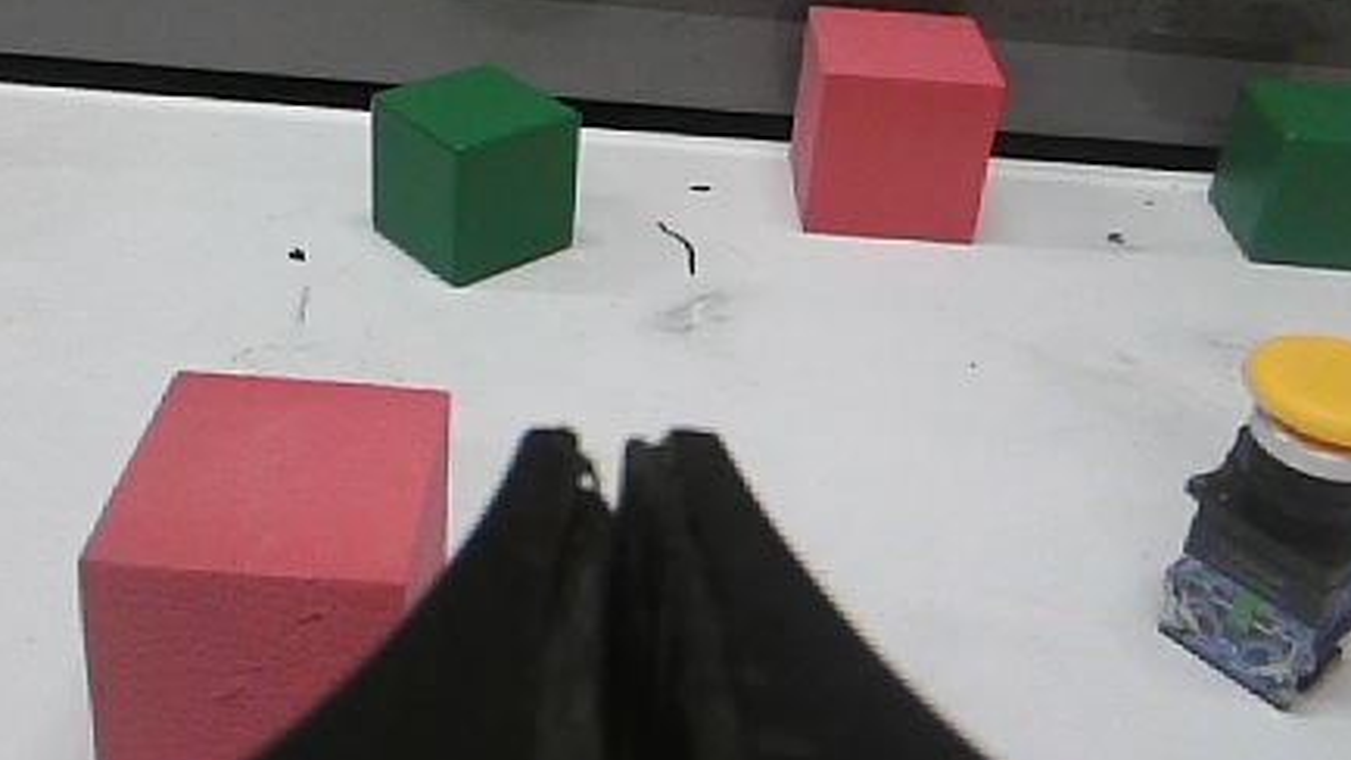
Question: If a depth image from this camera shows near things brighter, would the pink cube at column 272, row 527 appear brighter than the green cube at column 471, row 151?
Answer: yes

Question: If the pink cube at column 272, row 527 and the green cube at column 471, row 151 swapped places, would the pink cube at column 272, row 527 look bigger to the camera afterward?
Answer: no

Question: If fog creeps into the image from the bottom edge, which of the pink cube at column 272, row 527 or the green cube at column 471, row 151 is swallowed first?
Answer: the pink cube

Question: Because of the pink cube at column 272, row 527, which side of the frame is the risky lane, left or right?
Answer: left

